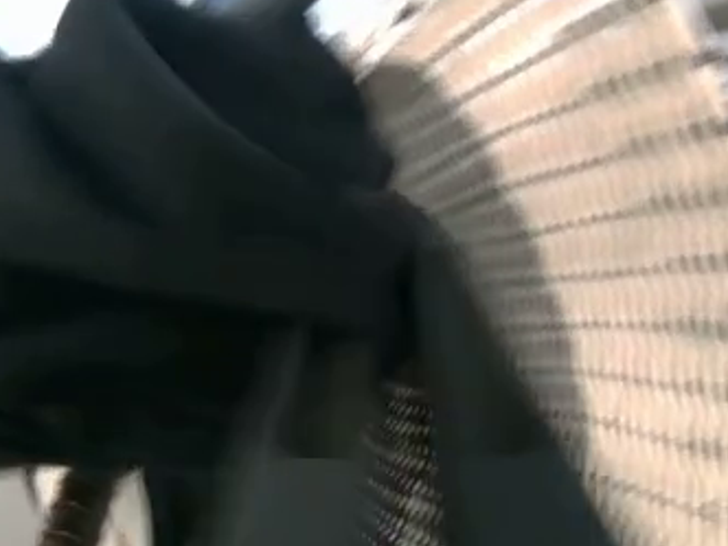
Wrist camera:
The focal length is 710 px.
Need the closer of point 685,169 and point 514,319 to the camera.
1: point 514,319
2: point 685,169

2: point 685,169

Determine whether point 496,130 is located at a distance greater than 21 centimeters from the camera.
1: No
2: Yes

2: Yes

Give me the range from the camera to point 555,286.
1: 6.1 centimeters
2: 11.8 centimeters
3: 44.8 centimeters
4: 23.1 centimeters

3: 44.8 centimeters

